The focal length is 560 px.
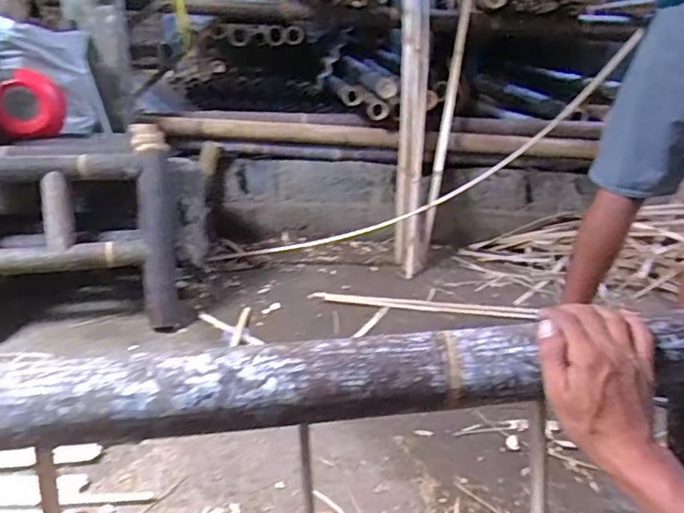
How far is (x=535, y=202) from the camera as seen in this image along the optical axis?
2.09m

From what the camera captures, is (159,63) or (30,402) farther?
(159,63)

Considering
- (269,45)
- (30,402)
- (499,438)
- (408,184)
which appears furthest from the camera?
(269,45)

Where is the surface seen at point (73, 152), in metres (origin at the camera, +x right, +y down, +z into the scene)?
(-0.679, -0.263, 1.478)

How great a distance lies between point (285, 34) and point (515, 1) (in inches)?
38.23

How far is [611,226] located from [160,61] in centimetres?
200.1

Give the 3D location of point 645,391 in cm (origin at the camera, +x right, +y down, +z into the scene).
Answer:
(25.4, 11.3, 45.5)

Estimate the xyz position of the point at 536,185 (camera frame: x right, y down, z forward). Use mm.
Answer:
(718, -262, 2029)

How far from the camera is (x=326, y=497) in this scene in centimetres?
102.1

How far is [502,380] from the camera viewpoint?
0.48 metres

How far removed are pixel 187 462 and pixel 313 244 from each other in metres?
1.16

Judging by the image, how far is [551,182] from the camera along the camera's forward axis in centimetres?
201.1

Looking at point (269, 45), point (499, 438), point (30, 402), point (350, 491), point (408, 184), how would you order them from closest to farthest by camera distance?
1. point (30, 402)
2. point (350, 491)
3. point (499, 438)
4. point (408, 184)
5. point (269, 45)

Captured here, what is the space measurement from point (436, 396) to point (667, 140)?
3.231ft

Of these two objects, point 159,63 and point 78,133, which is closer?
point 78,133

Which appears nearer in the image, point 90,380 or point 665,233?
point 90,380

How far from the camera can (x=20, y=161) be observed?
4.704ft

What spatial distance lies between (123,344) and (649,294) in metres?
1.58

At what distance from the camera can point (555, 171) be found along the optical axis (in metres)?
1.97

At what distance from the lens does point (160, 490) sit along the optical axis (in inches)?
41.50

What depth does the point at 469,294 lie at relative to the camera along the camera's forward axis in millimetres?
1815

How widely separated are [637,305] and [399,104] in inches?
40.65

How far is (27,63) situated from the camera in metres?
1.53
